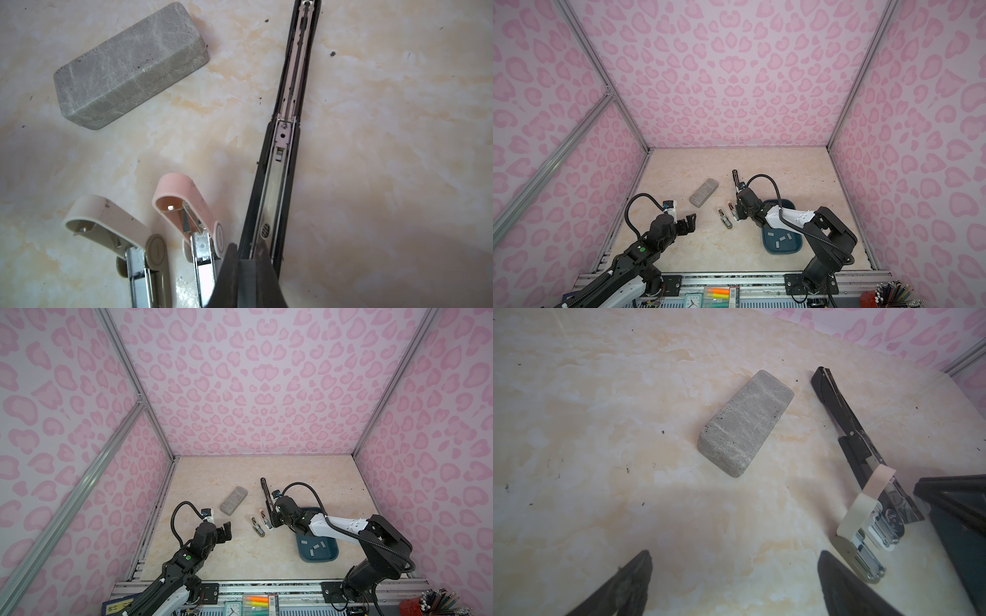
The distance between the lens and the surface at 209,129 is 184 mm.
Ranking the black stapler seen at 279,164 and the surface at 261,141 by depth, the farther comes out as the surface at 261,141.
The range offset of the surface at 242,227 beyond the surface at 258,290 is 90 mm.
